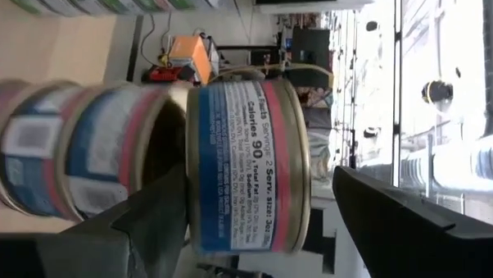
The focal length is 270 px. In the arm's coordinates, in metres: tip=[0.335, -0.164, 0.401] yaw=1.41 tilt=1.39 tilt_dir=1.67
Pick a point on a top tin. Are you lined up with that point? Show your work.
Top tin: pixel (247, 165)
Spot straight below the gripper: (40, 165)
Error right in the picture ≈ -0.018 m, after correcting for the viewing angle (in raw pixels, the point is right of the landing spot)
Error up in the picture ≈ 0.009 m
Picture right, in the arm's axes = (cos(yaw), sin(yaw)) = (cos(1.41), sin(1.41)) = (0.160, 0.987)
Picture up, in the arm's axes = (-sin(yaw), cos(yaw)) = (-0.987, 0.160)
Move = error right · picture right + error up · picture up = -0.018 · (0.160, 0.987) + 0.009 · (-0.987, 0.160) = (-0.012, -0.016) m
New position = tip + move = (0.335, -0.164) + (-0.012, -0.016) = (0.323, -0.180) m
Length of the move = √((-0.012)² + (-0.016)²) = 0.02000 m
Lined up (within 0.02 m)? 0.02000 ≥ 0.02, so no
